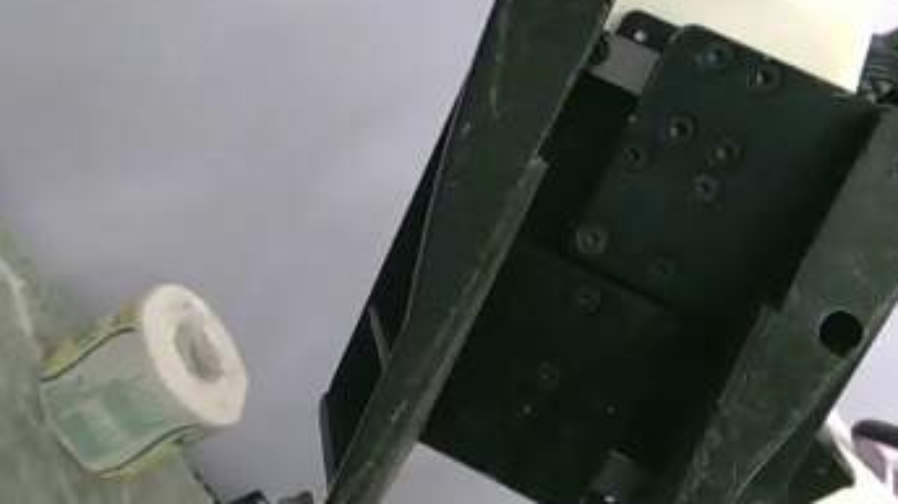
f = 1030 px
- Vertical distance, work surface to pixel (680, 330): 39.5 centimetres
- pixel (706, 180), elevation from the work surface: 41.1 centimetres
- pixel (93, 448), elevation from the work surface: 1.9 centimetres
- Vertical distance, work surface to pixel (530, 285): 37.2 centimetres
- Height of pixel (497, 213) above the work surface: 37.8 centimetres
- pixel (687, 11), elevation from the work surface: 42.2 centimetres
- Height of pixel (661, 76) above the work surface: 41.2 centimetres
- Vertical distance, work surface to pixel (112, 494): 0.0 centimetres
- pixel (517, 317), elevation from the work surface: 36.6 centimetres
